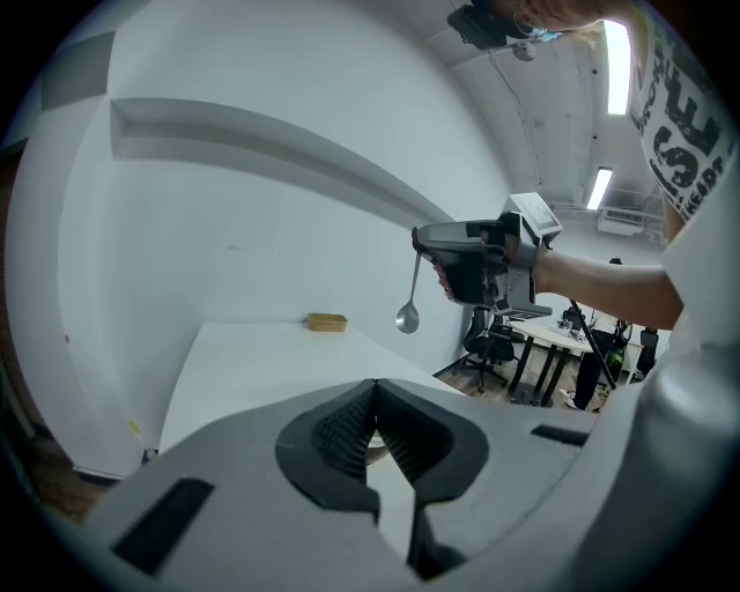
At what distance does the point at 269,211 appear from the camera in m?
0.612

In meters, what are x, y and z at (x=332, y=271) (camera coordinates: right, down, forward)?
(-0.197, -0.113, 0.832)

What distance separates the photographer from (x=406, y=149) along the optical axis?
803mm

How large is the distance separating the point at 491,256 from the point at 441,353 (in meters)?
1.780

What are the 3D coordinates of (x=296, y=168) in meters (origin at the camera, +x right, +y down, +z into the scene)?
(-0.337, -0.560, 0.639)

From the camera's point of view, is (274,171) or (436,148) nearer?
(274,171)

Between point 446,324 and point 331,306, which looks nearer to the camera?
point 331,306

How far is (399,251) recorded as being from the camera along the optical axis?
3.608 feet

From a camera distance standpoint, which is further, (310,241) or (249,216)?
(310,241)

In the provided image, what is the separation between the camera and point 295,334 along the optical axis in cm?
62.3

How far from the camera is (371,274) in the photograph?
988mm

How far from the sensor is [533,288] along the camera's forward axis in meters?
0.170

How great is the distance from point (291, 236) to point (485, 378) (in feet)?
8.920

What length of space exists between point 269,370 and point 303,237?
55.9cm

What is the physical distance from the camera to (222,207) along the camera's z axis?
1.630ft

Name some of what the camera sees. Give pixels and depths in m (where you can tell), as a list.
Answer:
- spoon (407,311)
- white wall (232,232): 0.541 m

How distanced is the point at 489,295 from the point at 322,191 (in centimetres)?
81.3

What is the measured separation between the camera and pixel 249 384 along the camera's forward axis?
31.1 cm
